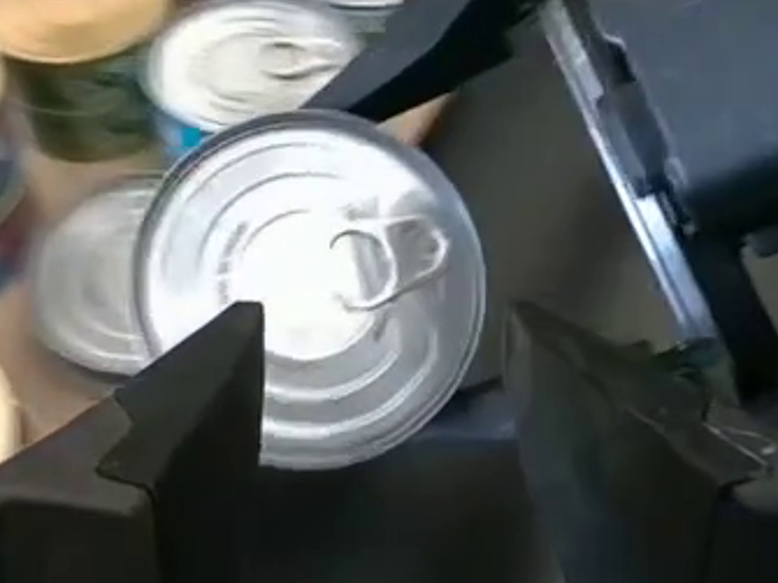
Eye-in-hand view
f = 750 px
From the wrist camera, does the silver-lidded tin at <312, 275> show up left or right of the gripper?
left
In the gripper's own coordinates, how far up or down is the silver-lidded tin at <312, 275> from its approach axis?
2.1 cm down
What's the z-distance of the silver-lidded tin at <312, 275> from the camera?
about 17.5 cm
